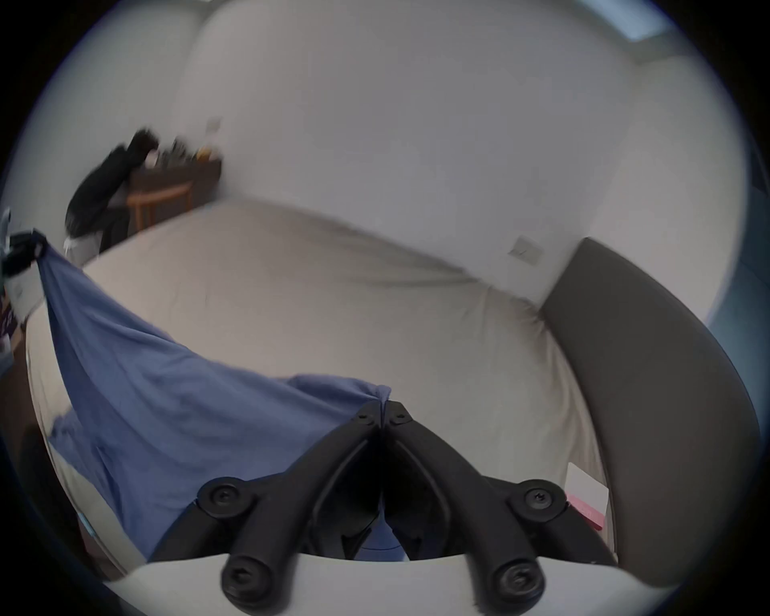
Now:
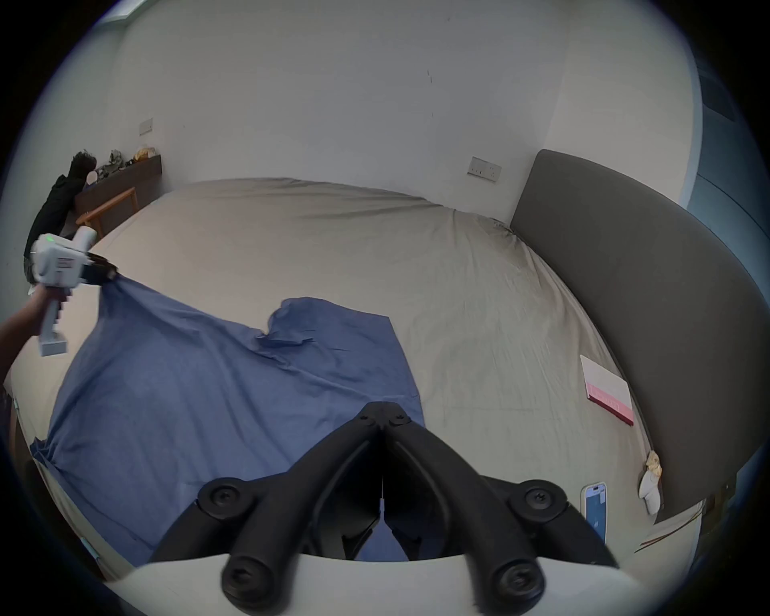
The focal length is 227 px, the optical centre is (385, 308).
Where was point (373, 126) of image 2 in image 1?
[429, 190]
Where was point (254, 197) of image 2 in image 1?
[304, 238]
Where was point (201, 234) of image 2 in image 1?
[248, 269]
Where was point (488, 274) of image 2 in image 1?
[505, 369]
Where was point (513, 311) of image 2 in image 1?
[517, 412]
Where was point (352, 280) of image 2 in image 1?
[378, 362]
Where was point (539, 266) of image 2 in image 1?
[558, 361]
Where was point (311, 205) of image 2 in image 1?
[356, 262]
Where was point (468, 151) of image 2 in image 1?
[514, 231]
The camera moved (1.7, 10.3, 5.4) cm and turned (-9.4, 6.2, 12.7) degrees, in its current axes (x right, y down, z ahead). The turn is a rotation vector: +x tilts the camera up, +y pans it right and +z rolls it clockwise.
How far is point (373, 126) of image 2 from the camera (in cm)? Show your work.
Same point in image 1: (429, 190)
Lens distortion: too large to triangulate
Depth ≈ 84.9 cm
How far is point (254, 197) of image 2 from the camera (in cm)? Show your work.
Same point in image 1: (304, 238)
Lens distortion: too large to triangulate
Depth ≈ 75.9 cm
